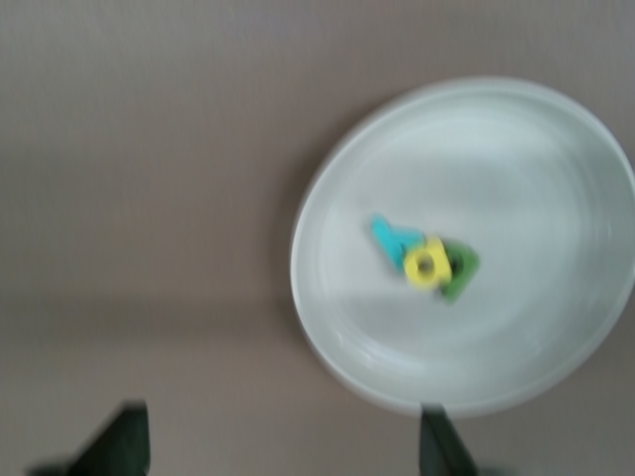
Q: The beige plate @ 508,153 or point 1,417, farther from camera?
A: Point 1,417
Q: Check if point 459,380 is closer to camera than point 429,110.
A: No
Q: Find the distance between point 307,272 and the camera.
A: About 26.6 centimetres
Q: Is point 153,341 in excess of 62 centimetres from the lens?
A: No
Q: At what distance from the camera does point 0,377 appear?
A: About 30.0 centimetres
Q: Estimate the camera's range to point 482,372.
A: About 29.7 centimetres
